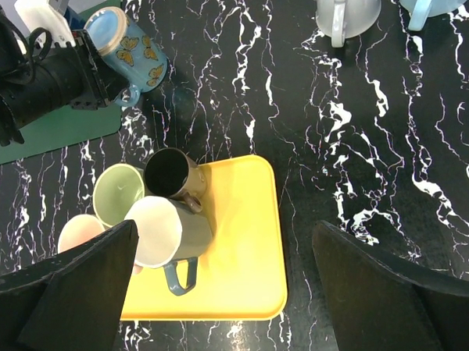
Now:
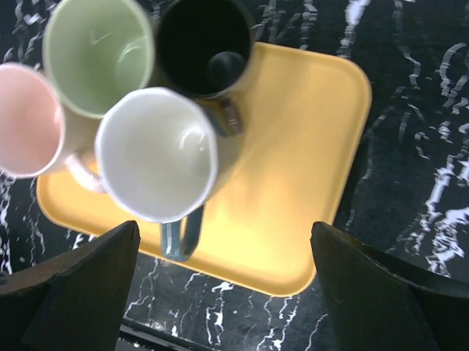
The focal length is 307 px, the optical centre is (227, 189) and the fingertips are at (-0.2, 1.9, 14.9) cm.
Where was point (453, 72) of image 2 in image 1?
[312, 139]
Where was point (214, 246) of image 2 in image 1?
[219, 296]
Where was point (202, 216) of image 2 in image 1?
[196, 267]
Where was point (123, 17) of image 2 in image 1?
[130, 176]
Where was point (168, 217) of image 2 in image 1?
[164, 260]
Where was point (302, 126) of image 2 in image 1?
[244, 199]
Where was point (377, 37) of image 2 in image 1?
[267, 138]
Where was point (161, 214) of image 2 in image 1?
[161, 261]
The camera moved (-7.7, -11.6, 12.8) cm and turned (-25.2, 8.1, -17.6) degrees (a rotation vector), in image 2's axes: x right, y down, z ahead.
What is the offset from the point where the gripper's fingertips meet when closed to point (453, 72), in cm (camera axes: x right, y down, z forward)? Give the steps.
In image 1: (312, 139)
Lens distortion: small
Corrected for the turn = (312, 139) rotated by (25.2, -8.1, 17.6) degrees = (312, 14)
Disparity in x = 312 - 453 = -141 px
Pixels from centre = 312 - 227 = 85 px
Depth = (focal length · move right - pixels from centre · move ahead) / disparity = (307 · (-7.7) - 85 · 12.8) / (-141) = (-2363.9 - 1088) / (-141) = -3451.9 / (-141) = 24.5 cm
Right of the camera ≈ 18.3 cm
Down from the camera ≈ -9.5 cm
From the fingertips = (right, down, depth) - fingertips = (18.3, -9.5, 24.5) - (-0.2, 1.9, 14.9) = (18.5, -11.4, 9.6) cm
Between the fingers? no
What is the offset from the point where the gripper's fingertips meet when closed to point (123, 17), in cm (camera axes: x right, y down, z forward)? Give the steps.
In image 1: (130, 176)
Lens distortion: small
Corrected for the turn = (130, 176) rotated by (25.2, -8.1, 17.6) degrees = (94, -21)
Disparity in y = -21 - 17 = -38 px
Pixels from centre = -21 - 189 = -210 px
Depth = (focal length · move down - pixels from centre · move ahead) / disparity = (307 · (-11.6) - (-210) · 12.8) / (-38) = (-3561.2 - (-2688)) / (-38) = -873.2 / (-38) = 23.0 cm
Right of the camera ≈ -7.8 cm
Down from the camera ≈ -13.1 cm
From the fingertips = (right, down, depth) - fingertips = (-7.8, -13.1, 23.0) - (-0.2, 1.9, 14.9) = (-7.6, -15.0, 8.1) cm
Between the fingers? no
